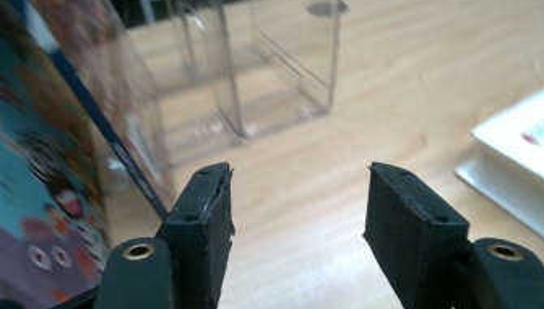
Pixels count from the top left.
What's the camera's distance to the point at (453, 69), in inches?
13.1 in
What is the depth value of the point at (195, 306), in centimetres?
7.3 cm
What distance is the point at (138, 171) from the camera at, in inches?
6.9 in
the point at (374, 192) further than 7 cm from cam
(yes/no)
yes
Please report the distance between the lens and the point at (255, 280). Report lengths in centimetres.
18.8 cm
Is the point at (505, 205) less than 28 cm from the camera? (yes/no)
yes
